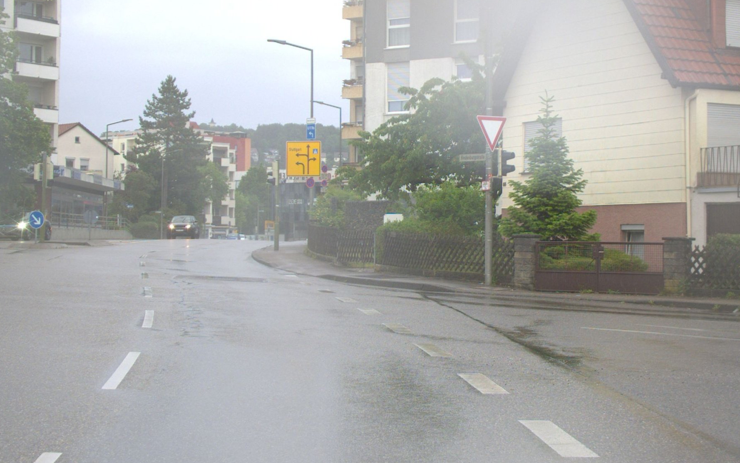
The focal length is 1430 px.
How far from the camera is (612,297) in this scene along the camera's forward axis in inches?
1023

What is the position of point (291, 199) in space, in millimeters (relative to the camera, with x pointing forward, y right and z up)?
(49335, -2705, 1090)

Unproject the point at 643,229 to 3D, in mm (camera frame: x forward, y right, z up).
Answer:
(32273, 6178, 50)

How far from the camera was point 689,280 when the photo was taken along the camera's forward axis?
26.7 metres

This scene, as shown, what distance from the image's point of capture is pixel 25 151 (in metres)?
72.8

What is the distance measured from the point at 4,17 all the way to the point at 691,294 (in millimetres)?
53503

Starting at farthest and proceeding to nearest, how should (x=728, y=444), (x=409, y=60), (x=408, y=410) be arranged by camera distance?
(x=409, y=60) > (x=408, y=410) > (x=728, y=444)

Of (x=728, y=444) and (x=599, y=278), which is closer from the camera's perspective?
(x=728, y=444)

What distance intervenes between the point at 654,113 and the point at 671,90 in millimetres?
716

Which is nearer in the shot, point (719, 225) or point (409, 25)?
point (719, 225)

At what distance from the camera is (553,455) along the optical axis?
9102 mm

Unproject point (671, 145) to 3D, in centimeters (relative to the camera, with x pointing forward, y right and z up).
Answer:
(3128, 661, 187)

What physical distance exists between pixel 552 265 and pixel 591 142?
5801mm

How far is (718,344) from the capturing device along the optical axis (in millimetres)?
16955

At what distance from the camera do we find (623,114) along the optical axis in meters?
32.8

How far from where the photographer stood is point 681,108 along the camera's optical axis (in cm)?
3100

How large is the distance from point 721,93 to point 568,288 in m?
5.78

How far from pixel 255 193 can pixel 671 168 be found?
31.4m

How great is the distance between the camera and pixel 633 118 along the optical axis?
32.5m

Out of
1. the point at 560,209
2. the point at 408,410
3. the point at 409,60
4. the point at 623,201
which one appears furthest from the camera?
the point at 409,60

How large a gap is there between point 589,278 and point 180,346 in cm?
1436

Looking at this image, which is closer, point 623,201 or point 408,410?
point 408,410

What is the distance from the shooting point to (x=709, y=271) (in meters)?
30.4
